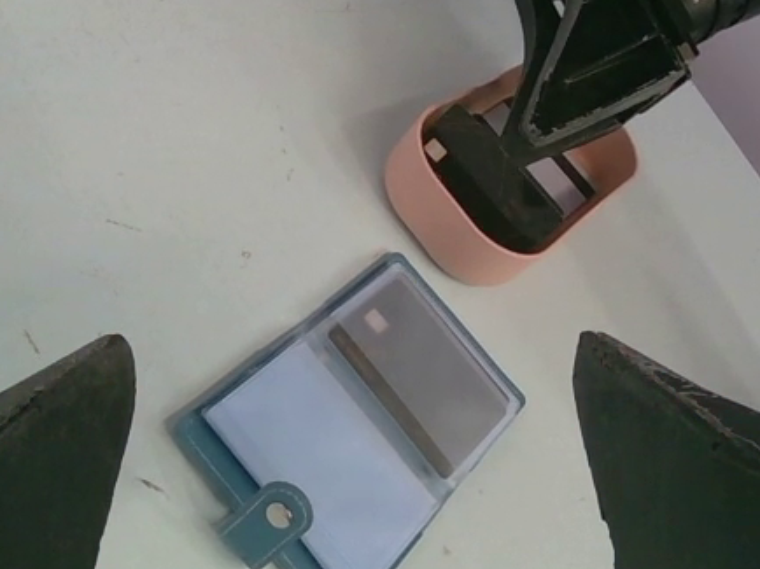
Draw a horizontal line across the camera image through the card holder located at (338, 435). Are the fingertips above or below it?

Above.

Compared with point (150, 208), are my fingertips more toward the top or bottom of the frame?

Bottom.

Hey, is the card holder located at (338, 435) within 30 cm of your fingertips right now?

Yes.

